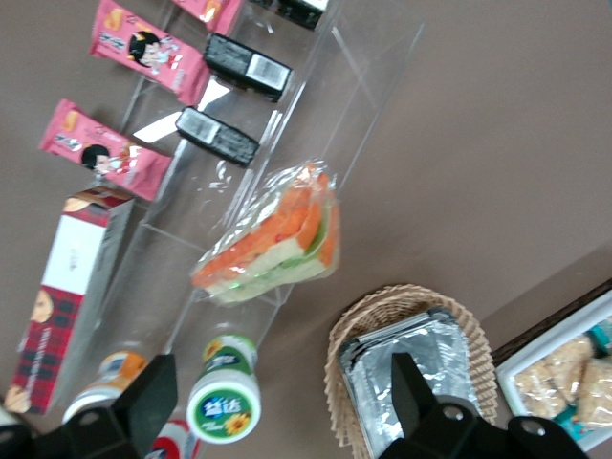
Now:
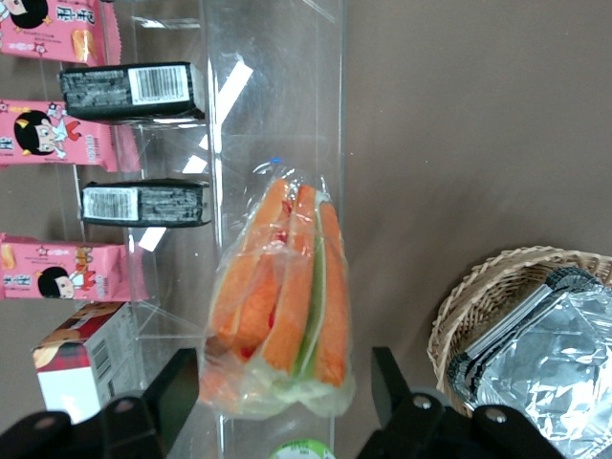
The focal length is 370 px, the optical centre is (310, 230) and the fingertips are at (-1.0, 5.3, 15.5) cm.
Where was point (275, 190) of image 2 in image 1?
[309, 167]
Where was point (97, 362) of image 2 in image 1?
[108, 228]
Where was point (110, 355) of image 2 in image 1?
[113, 229]
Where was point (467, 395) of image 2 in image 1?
[347, 365]
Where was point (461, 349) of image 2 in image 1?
[355, 336]
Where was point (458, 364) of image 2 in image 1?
[349, 344]
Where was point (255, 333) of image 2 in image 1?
[294, 227]
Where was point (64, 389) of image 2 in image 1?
[77, 235]
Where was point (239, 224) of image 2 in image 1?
[271, 182]
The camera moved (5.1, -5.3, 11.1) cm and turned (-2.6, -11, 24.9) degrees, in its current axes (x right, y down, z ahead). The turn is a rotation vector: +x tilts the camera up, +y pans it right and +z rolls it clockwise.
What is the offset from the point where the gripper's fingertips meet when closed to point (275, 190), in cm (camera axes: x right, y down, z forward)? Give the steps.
Same point in image 1: (309, 167)
Lens distortion: small
With the camera's turn undone = (309, 167) rotated by (2.6, 11, -24.9) degrees = (348, 140)
Disparity in x = 348 - 275 = 73 px
Pixels from centre = 348 - 310 = 38 px
Depth = (focal length * move right - pixels from centre * move ahead) / disparity = (370 * 5.1 - 38 * 11.1) / 73 = (1887 - 421.8) / 73 = 1465.2 / 73 = 20.1 cm
Right of the camera = (x - centre x) * depth / focal length = (275 - 310) * 20.1 / 370 = -1.9 cm
Down from the camera = (y - centre y) * depth / focal length = (190 - 230) * 20.1 / 370 = -2.2 cm
From the fingertips = (right, down, depth) - fingertips = (-1.9, -2.2, 20.1) - (-1.0, 5.3, 15.5) = (-0.9, -7.5, 4.6) cm
Would the fingertips close on that exact spot? no
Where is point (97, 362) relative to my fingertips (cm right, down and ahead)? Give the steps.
Same point in image 1: (108, 228)
Lens distortion: small
With the camera's turn undone = (108, 228) rotated by (2.6, 11, -24.9) degrees = (204, 276)
Disparity in x = 204 - 97 = 107 px
Pixels from centre = 204 - 310 = -106 px
Depth = (focal length * move right - pixels from centre * move ahead) / disparity = (370 * 5.1 - (-106) * 11.1) / 107 = (1887 - (-1176.6)) / 107 = 3063.6 / 107 = 28.6 cm
Right of the camera: about -16.7 cm
Down from the camera: about 10.5 cm
From the fingertips = (right, down, depth) - fingertips = (-16.7, 10.5, 28.6) - (-1.0, 5.3, 15.5) = (-15.7, 5.2, 13.1) cm
Would the fingertips close on that exact spot? no
